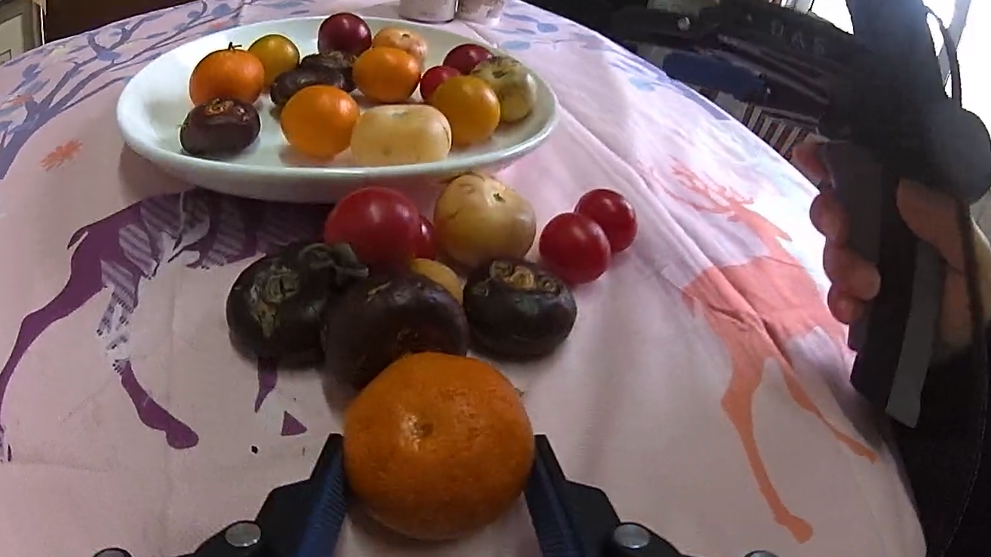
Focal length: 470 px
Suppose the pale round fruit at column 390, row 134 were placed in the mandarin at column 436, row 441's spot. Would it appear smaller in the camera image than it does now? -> no
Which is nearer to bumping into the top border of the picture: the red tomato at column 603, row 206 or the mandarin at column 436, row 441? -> the red tomato
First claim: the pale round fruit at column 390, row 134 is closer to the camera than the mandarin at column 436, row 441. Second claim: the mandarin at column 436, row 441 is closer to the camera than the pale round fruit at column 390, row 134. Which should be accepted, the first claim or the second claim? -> the second claim
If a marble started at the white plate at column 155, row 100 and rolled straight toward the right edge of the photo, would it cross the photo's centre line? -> yes
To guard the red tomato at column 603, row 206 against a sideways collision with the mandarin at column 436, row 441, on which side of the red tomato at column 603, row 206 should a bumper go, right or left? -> left
